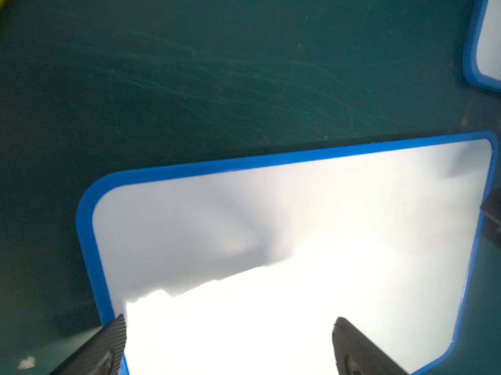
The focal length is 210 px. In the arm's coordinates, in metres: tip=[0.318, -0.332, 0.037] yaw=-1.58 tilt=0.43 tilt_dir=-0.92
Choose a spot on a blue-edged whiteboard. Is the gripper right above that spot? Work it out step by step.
Blue-edged whiteboard: at (234, 252)
Going straight down, the gripper lands at: (213, 286)
Gap right in the image ≈ 0.012 m
Gap up in the image ≈ 0.017 m
Image right, in the arm's axes = (cos(yaw), sin(yaw)) = (cos(-1.58), sin(-1.58)) = (-0.009, -1.000)
Image up, in the arm's axes = (-sin(yaw), cos(yaw)) = (1.000, -0.009)
Move = gap right * image right + gap up * image up = 0.012 * (-0.009, -1.000) + 0.017 * (1.000, -0.009) = (0.017, -0.012) m
Goal = tip + move = (0.318, -0.332) + (0.017, -0.012) = (0.335, -0.344) m
Length of the move = sqrt(0.017^2 + (-0.012)^2) = 0.021 m
Lined up (within 0.02 m)? 0.021 >= 0.02, so no
